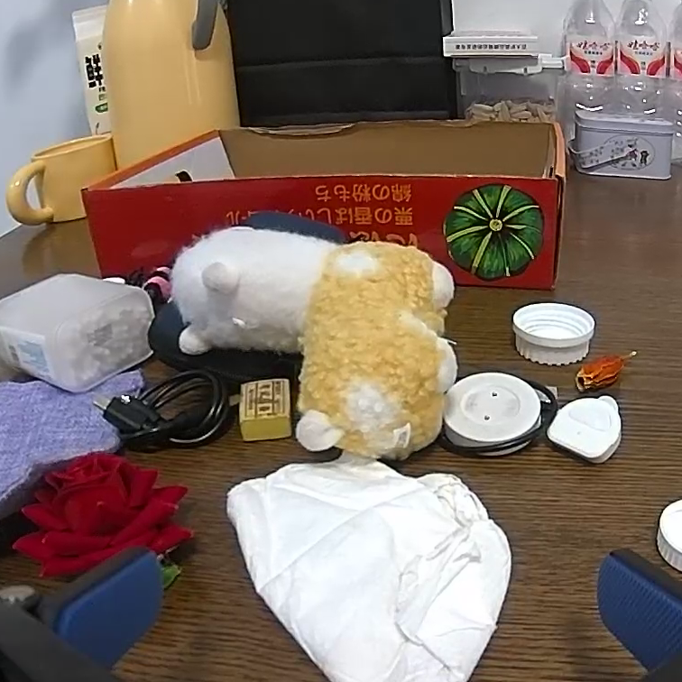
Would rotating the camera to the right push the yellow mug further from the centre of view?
Yes.
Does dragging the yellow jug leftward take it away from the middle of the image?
Yes.
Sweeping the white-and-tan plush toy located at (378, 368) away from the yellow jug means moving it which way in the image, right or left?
Right.
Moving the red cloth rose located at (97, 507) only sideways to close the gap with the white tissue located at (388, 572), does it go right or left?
Right.
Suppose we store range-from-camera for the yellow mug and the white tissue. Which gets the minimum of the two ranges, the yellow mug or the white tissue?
The white tissue.
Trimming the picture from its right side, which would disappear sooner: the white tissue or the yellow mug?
The white tissue.
